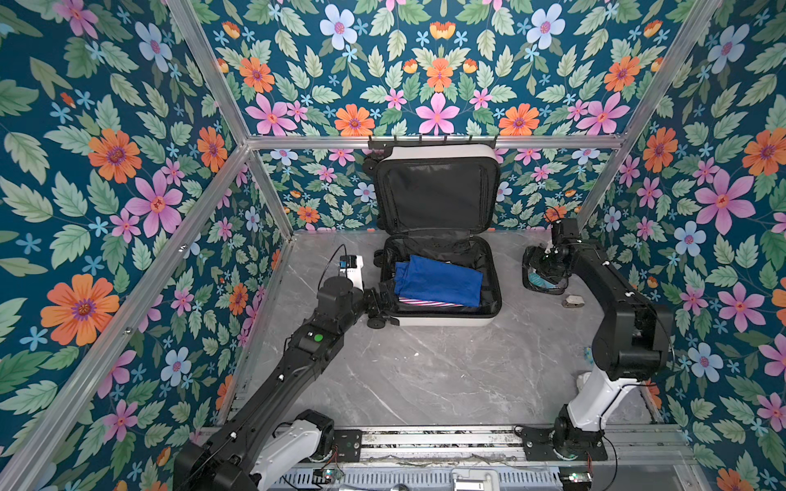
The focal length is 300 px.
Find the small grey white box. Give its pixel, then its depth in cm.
(571, 301), 98.3 cm
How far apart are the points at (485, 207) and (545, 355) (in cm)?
49.7
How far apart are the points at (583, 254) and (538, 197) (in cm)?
55.6
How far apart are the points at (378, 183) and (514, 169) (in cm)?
48.4
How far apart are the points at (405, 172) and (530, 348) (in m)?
0.653
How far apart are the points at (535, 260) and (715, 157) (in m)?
0.448
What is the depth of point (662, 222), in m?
0.832
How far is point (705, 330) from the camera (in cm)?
71.5
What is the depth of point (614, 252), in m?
1.025
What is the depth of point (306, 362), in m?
0.517
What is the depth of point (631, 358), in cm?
50.1
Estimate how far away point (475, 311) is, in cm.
99.3
